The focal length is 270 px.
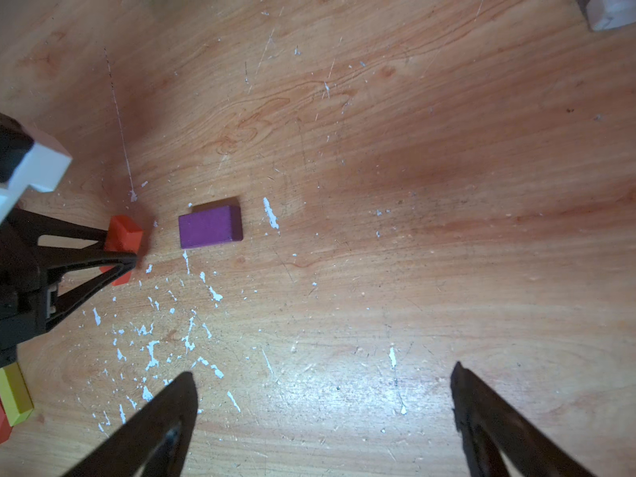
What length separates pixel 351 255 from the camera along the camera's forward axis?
20.0 cm

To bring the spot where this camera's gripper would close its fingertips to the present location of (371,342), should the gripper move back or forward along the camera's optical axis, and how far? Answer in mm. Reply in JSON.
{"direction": "forward", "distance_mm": 98}

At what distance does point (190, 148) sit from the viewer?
0.868ft

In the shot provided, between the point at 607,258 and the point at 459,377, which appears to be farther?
the point at 607,258

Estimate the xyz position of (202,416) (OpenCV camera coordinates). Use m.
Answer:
(-0.108, 0.155, 0.255)

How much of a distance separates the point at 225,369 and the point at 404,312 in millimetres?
168

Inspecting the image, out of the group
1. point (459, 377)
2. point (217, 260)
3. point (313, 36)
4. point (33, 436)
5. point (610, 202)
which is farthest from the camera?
point (33, 436)

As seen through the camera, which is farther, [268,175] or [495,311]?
[268,175]

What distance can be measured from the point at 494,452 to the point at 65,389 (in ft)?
1.511

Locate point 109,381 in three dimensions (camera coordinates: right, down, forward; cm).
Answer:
(-23.4, 14.9, 30.8)

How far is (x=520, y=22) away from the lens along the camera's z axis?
159mm

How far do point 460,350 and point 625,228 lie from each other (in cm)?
10.8

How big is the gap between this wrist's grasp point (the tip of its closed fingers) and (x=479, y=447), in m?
0.050

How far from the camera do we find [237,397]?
0.788 ft

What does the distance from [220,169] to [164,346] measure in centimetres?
17.5

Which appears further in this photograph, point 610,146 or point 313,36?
point 313,36

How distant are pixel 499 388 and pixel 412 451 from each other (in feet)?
0.232

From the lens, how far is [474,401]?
83 millimetres

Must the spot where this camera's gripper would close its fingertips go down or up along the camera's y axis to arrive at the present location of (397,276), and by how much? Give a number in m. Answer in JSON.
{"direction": "up", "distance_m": 0.024}

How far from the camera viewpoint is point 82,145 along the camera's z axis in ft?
1.096

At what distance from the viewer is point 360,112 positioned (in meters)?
0.198

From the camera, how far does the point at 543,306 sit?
0.507 ft

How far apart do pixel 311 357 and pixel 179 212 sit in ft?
0.601

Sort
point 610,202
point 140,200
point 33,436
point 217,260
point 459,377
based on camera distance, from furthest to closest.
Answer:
point 33,436 → point 140,200 → point 217,260 → point 610,202 → point 459,377

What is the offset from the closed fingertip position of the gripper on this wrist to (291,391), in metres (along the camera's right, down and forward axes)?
(-0.024, 0.066, 0.124)

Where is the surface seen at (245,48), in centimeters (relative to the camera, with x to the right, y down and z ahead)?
(-6.6, -16.0, 24.0)

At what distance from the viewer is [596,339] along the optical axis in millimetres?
145
